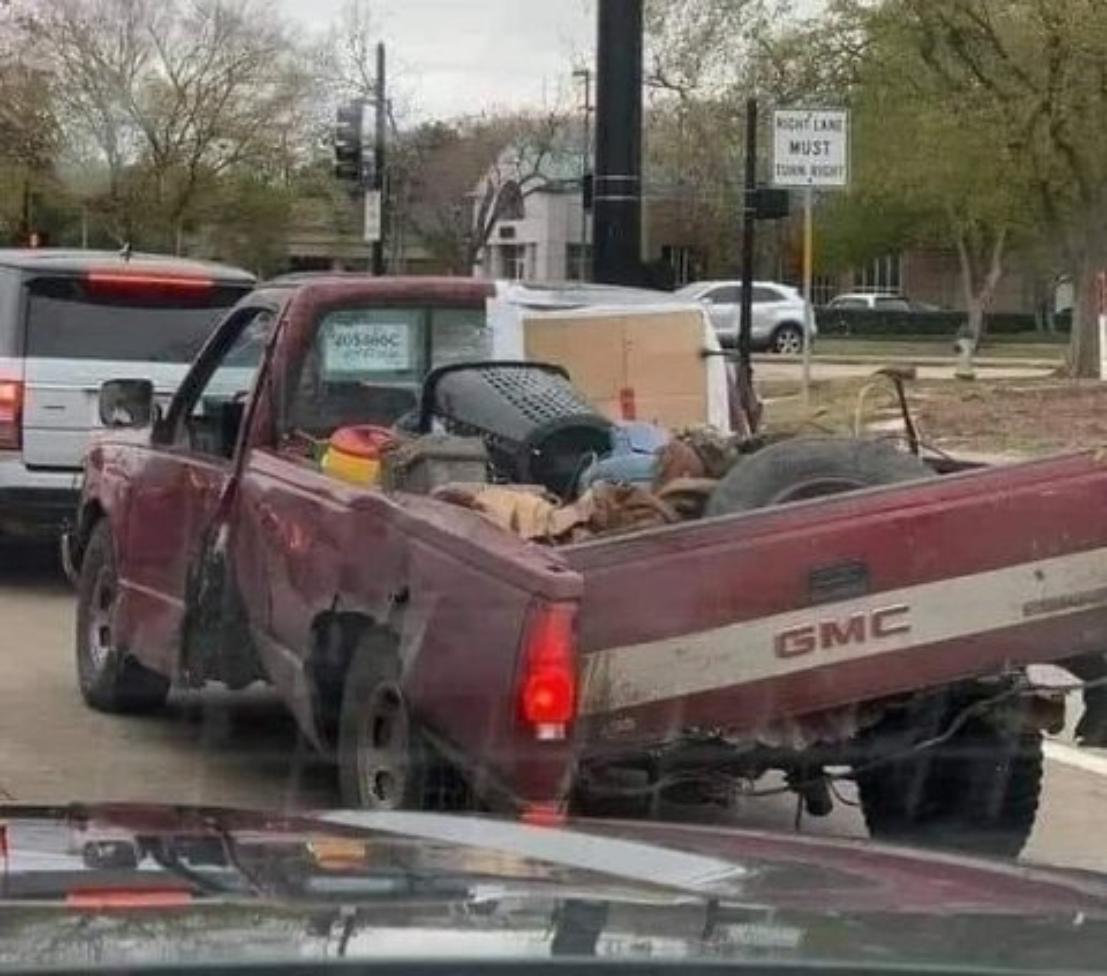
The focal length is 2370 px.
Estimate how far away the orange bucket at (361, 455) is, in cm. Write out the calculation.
Edges: (327, 442), (384, 460)
True span: about 18.8 cm
Apparent span = sqrt((384 - 327)^2 + (460 - 442)^2) = 60 px
Depth = focal length * true span / apparent span = 2370 * 18.8 / 60 = 742.6 cm
